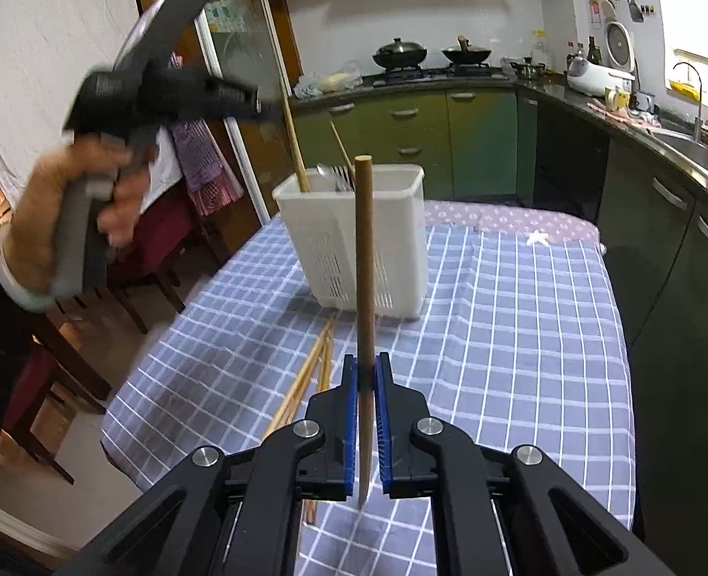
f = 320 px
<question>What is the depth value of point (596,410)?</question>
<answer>22.0 centimetres.</answer>
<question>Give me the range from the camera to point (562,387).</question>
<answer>25.0 centimetres.</answer>
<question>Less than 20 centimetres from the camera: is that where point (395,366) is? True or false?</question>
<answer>False.</answer>
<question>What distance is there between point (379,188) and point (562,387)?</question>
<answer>27.1 centimetres.</answer>
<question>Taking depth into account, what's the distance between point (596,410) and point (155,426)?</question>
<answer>47.5 centimetres.</answer>
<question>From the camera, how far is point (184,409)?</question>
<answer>32.0 centimetres.</answer>
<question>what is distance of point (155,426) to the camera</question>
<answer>30.5 centimetres.</answer>
